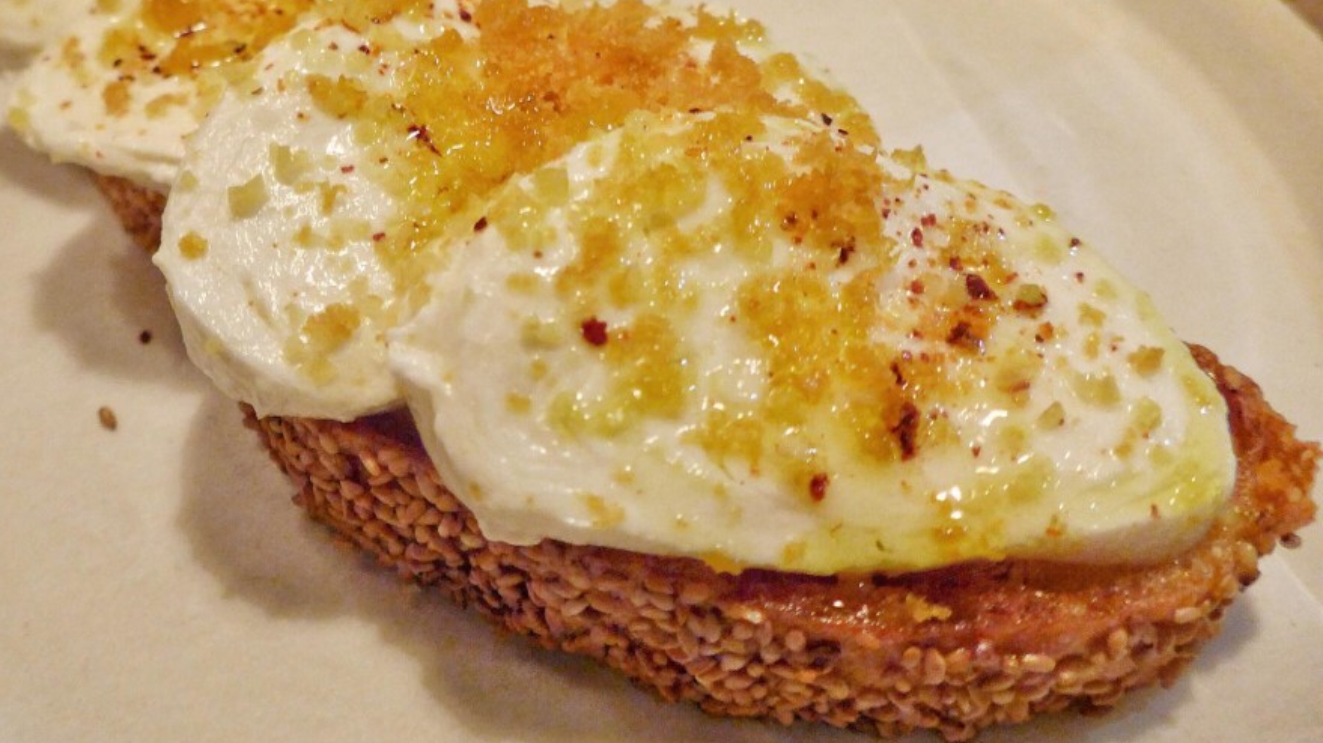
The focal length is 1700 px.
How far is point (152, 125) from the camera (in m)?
0.164
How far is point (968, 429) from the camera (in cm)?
12.6
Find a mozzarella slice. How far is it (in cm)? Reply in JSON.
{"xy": [804, 366], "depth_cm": 12.6}
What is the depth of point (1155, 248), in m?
0.169
